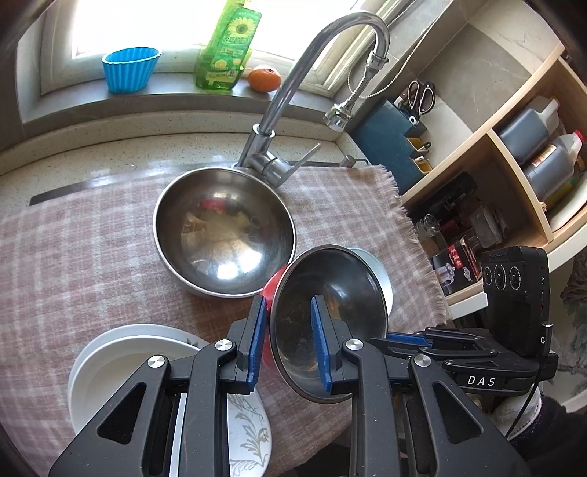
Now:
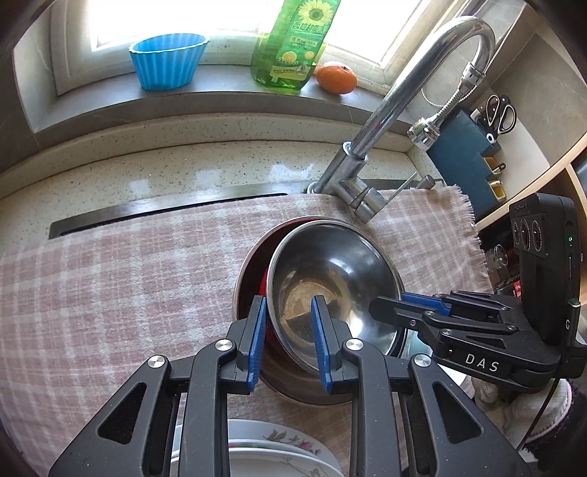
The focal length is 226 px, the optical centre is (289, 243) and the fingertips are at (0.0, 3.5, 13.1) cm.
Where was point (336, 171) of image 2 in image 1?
[250, 148]
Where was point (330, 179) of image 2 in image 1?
[247, 155]
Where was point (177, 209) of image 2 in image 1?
[129, 180]
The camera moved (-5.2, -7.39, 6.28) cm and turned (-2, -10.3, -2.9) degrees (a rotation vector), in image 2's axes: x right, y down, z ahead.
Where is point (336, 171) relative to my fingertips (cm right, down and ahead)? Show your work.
In image 1: (250, 148)
Lens distortion: too large to triangulate
Depth by eye ≈ 26.2 cm
Right of the camera ≈ 5.7 cm
Down from the camera ≈ -8.8 cm
From the fingertips = (right, down, depth) - fingertips = (5.7, -8.8, 26.2) - (0.0, 3.5, 13.1) = (5.7, -12.3, 13.1) cm
If I closed now, would that point be between the fingertips? no
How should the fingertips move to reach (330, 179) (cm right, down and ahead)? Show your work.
In image 1: (247, 155)
Lens distortion: too large to triangulate
Depth by eye ≈ 27.5 cm
Right of the camera ≈ 5.2 cm
Down from the camera ≈ -8.1 cm
From the fingertips = (right, down, depth) - fingertips = (5.2, -8.1, 27.5) - (0.0, 3.5, 13.1) = (5.2, -11.6, 14.4) cm
If I closed now, would that point be between the fingertips? no
